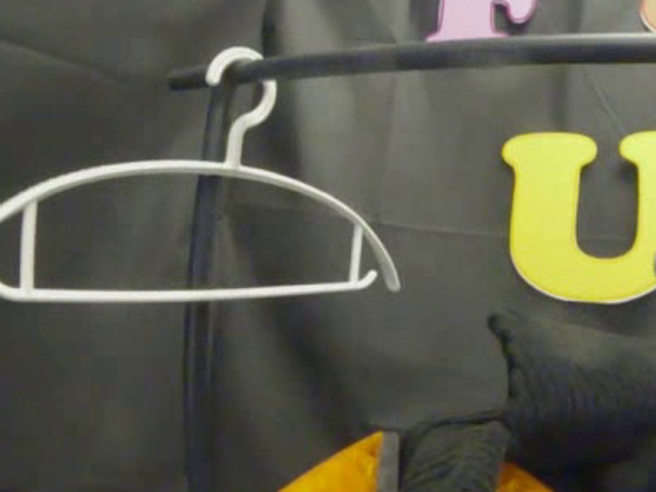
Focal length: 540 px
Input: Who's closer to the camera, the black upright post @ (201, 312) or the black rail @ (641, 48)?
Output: The closer one is the black rail.
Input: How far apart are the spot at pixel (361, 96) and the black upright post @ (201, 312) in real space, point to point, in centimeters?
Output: The distance is about 77.1 cm.
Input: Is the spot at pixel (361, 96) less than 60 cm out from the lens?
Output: no
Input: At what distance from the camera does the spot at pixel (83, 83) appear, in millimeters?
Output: 773 mm.
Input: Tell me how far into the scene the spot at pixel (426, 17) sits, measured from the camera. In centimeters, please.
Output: Depth: 101.9 cm.
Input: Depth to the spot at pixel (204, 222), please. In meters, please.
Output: Roughly 0.392 m from the viewpoint.
